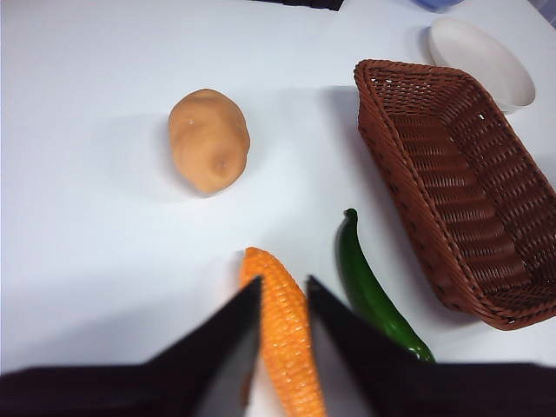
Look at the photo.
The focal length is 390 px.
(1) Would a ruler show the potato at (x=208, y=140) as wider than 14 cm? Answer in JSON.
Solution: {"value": false}
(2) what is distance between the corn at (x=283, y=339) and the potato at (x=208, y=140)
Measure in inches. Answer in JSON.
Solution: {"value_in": 6.1}
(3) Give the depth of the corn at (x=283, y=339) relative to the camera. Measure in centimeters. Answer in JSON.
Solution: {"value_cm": 24.6}
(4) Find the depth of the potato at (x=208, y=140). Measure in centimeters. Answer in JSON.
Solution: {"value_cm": 29.9}
